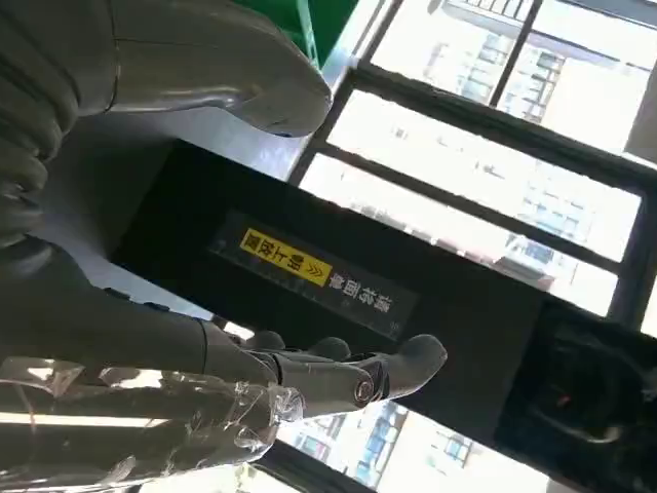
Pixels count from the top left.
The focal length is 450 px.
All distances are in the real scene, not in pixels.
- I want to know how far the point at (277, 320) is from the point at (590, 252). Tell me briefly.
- About 78.9 in.
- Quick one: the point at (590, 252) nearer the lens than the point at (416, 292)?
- nope
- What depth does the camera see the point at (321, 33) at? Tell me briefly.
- Around 25.8 in.
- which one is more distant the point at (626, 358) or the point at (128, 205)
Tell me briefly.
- The point at (128, 205) is further.
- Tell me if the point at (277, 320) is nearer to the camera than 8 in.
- nope
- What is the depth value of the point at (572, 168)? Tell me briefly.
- Close to 83.5 in.
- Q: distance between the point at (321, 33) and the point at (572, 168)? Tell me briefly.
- approx 74.3 in
